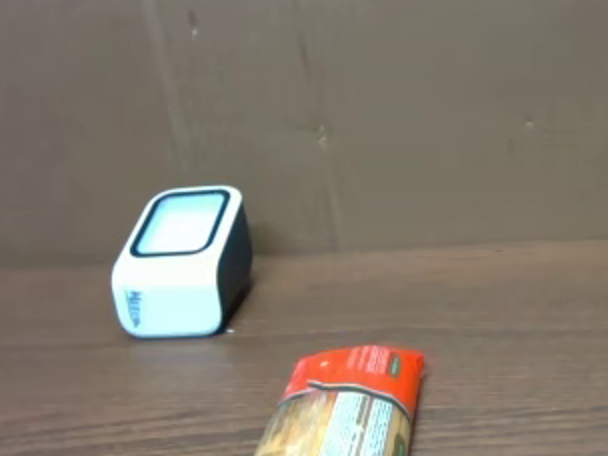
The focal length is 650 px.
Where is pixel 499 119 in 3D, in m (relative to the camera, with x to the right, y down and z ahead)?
(0.176, -0.098, 0.570)

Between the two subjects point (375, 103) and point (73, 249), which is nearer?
point (375, 103)

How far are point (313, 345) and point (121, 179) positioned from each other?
0.311 m

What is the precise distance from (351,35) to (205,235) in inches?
8.46

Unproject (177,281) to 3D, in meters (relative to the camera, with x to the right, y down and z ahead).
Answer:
(-0.096, 0.042, 0.530)

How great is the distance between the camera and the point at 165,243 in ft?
1.832

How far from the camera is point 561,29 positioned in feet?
1.733

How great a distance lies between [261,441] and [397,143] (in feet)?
1.084

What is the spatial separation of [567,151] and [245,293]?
319 mm

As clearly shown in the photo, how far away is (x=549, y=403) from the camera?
376 millimetres

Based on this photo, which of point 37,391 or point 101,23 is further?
point 101,23

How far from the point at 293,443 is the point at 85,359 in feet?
0.868

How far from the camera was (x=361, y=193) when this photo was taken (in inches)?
24.99

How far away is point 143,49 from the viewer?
2.108ft

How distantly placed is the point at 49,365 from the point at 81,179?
0.234 meters

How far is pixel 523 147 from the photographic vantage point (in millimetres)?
573

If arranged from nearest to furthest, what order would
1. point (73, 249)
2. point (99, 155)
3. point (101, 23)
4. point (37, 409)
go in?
point (37, 409), point (101, 23), point (99, 155), point (73, 249)

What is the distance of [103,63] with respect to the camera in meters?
0.660

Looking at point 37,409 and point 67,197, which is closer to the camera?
point 37,409

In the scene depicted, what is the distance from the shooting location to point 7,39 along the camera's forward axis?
67.8 cm

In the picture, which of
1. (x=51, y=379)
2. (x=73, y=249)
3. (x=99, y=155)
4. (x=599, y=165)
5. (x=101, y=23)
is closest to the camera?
(x=51, y=379)

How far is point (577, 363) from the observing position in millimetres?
408

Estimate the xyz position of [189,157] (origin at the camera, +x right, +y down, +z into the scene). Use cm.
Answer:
(-10.9, -6.8, 67.2)
